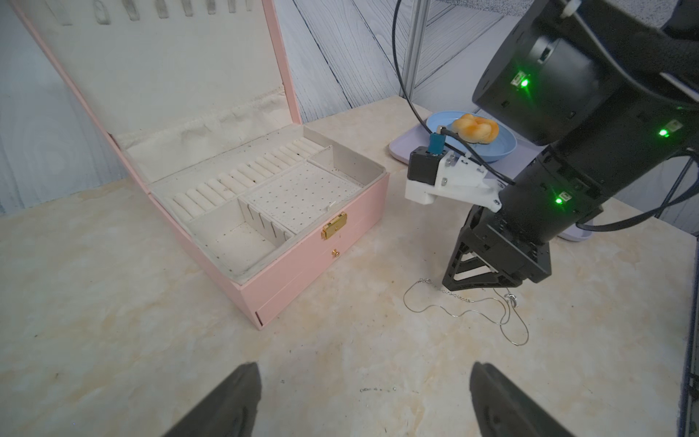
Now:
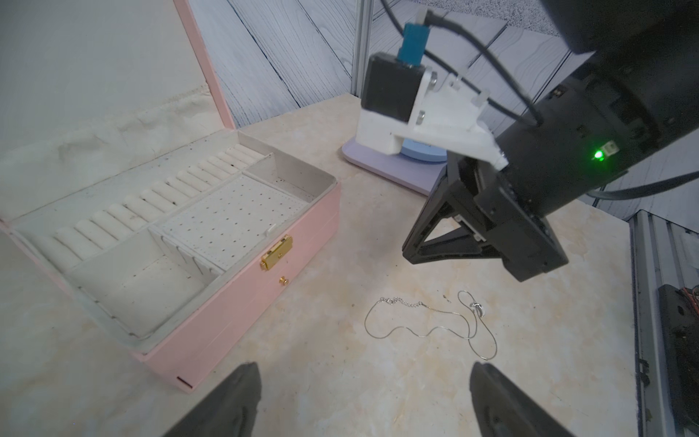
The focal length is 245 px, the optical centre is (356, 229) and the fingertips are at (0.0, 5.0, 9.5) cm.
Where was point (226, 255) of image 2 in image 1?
[296, 222]
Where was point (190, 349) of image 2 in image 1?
[266, 292]
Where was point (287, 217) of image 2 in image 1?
[343, 197]
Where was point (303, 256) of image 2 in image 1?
[353, 234]
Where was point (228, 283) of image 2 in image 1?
[298, 244]
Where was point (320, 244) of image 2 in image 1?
[366, 227]
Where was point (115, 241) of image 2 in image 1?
[214, 206]
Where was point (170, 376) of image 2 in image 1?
[251, 310]
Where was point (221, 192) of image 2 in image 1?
[291, 175]
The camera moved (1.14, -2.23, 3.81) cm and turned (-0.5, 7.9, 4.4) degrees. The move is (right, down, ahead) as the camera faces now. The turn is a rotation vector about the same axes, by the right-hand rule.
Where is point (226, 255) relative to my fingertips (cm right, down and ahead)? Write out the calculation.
In image 1: (296, 222)
Lens distortion: small
Without the rotation = (296, 222) rotated by (0.5, -7.9, -4.4) degrees = (258, 226)
Disparity in x = 258 - 226 = 32 px
Pixels from centre = 258 - 356 = -98 px
Depth = (focal length · move right - pixels from centre · move ahead) / disparity = (245 · 1.14 - (-98) · 3.81) / 32 = (279.3 - (-373.38)) / 32 = 652.68 / 32 = 20.4 cm
Right of the camera ≈ -10.9 cm
Down from the camera ≈ 2.0 cm
From the fingertips = (right, down, depth) - fingertips = (-10.9, 2.0, 20.4) - (0.0, 5.0, 9.5) = (-10.9, -3.0, 10.9) cm
Between the fingers? no
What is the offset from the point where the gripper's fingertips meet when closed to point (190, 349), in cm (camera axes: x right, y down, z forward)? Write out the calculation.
In image 1: (266, 292)
Lens distortion: small
Without the rotation = (266, 292) rotated by (0.5, -7.9, -4.4) degrees = (231, 302)
Disparity in y = 302 - 349 = -47 px
Pixels from centre = 302 - 229 = 73 px
Depth = (focal length · move down - pixels from centre · move ahead) / disparity = (245 · (-2.23) - 73 · 3.81) / (-47) = (-546.35 - 278.13) / (-47) = -824.48 / (-47) = 17.5 cm
Right of the camera ≈ -11.9 cm
Down from the camera ≈ 8.1 cm
From the fingertips = (right, down, depth) - fingertips = (-11.9, 8.1, 17.5) - (0.0, 5.0, 9.5) = (-11.9, 3.1, 8.0) cm
Between the fingers? no
